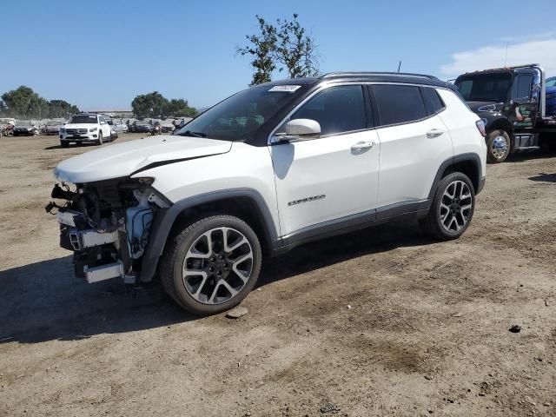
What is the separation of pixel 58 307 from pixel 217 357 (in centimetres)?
178

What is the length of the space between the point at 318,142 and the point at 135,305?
6.97 feet

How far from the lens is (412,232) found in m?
5.79

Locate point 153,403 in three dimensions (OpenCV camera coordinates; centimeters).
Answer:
(-72, 112, 266)

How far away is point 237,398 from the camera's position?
2.67 meters

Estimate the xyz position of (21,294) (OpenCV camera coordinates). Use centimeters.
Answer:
(-241, 81, 435)

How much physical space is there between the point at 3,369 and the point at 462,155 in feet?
15.5

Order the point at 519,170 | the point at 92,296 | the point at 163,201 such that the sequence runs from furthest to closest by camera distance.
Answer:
the point at 519,170 > the point at 92,296 > the point at 163,201

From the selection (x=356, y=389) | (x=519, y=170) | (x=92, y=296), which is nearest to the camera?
(x=356, y=389)

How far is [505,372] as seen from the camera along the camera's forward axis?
2781mm

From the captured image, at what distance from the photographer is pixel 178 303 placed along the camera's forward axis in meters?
3.60

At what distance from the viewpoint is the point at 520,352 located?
9.80ft

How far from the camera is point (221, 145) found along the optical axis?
3709mm

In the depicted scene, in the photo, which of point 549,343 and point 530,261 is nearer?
point 549,343

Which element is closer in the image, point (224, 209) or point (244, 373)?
point (244, 373)

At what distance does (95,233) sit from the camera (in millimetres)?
3504

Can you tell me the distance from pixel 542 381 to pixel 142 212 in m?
2.81

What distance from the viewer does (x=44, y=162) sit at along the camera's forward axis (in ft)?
51.9

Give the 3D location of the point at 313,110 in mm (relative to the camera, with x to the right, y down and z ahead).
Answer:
(313, -870, 4133)

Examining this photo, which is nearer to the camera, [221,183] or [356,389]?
[356,389]

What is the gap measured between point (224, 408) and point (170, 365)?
2.05 ft

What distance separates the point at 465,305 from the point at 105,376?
8.92 feet

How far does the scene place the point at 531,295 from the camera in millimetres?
3830
